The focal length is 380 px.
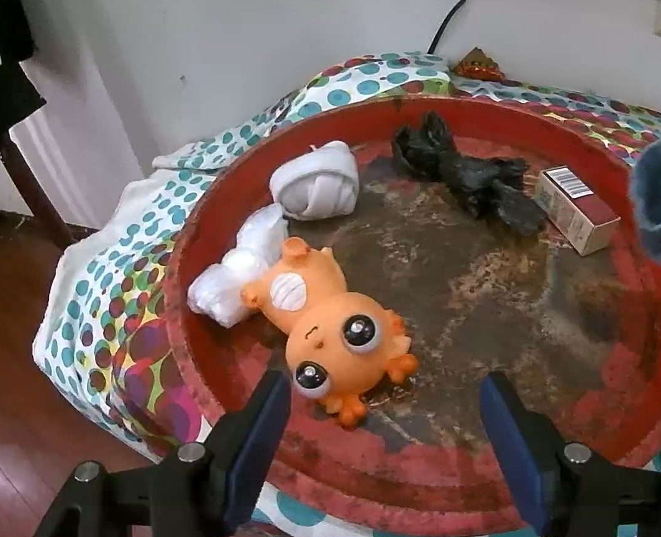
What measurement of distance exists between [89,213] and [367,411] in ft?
4.399

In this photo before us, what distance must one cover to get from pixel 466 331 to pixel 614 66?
16.90 inches

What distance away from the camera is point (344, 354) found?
0.154 metres

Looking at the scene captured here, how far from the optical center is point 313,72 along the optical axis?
1.714 feet

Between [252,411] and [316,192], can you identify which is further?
[316,192]

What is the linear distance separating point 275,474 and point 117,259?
42.5 centimetres

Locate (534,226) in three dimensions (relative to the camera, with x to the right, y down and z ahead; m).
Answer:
(0.129, -0.028, 0.217)

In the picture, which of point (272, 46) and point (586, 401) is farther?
point (272, 46)

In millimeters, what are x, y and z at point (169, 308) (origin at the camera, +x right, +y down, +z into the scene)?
(-85, 20, 188)

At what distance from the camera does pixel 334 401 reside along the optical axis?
0.166 metres

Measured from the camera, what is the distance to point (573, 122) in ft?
1.084

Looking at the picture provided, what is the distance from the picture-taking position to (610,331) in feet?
0.572

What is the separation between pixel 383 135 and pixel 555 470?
0.310m

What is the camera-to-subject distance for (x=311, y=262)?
180mm

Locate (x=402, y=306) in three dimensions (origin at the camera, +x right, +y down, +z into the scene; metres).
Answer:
(0.041, 0.022, 0.212)

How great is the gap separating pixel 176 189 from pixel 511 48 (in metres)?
0.553

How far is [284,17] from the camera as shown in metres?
0.467

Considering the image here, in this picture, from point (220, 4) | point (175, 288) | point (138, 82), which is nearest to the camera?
point (175, 288)

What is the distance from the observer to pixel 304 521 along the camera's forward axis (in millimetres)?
144

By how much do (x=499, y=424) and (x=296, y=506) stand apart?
0.359 ft

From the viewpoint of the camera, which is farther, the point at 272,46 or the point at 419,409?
the point at 272,46

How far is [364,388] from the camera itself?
0.535 ft

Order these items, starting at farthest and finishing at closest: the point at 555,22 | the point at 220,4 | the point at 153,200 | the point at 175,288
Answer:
the point at 153,200, the point at 220,4, the point at 555,22, the point at 175,288
